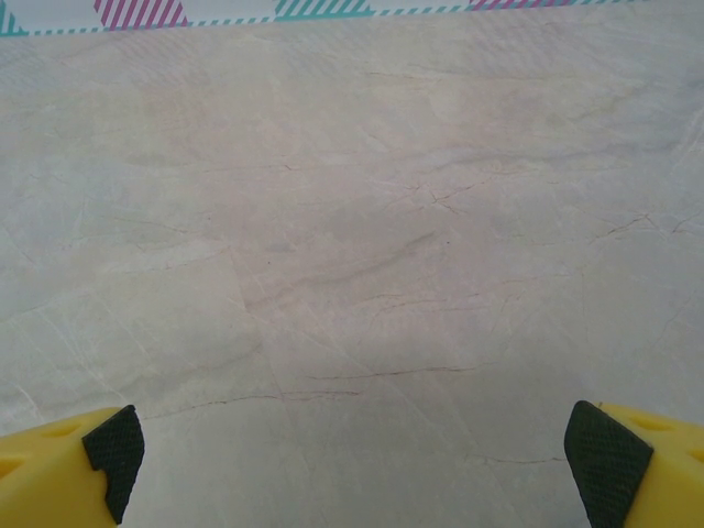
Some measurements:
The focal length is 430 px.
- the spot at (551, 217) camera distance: 8.3in.
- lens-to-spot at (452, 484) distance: 5.6in.
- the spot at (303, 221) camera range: 8.8in.
